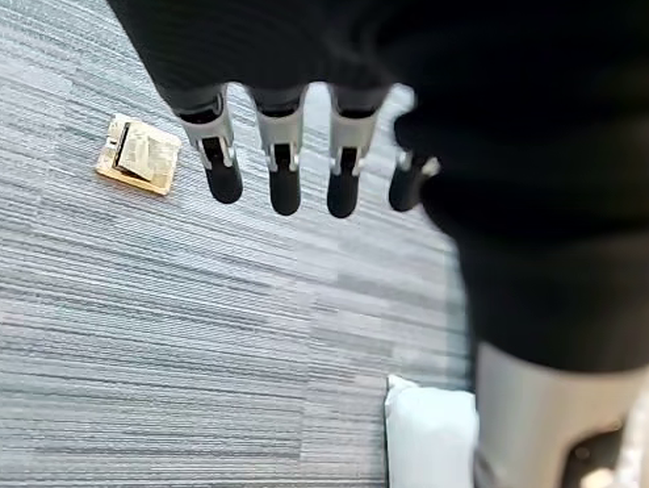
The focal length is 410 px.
does point 229,71 exceed 220 millimeters in distance from the camera
no
Work out how far point 76,390 is from the camera's viewpoint. No need to be exact.
around 541 millimeters
What's the straight distance from point 229,71 over to point 302,439? No need to be exact.
around 685 millimeters
Is point 5,166 nearer to the camera than point 415,194, or the other way round?
point 415,194
What's the distance from my viewpoint to point 559,474? No need to be exact.
around 60 millimeters
Tell me the distance between the camera and point 96,437. No need to be exact.
around 539 millimeters
Can you measure point 96,437 to point 559,474? No need to be exact.
around 623 millimeters
Tell me the distance between the camera and point 302,439. No need to be exact.
around 672 millimeters
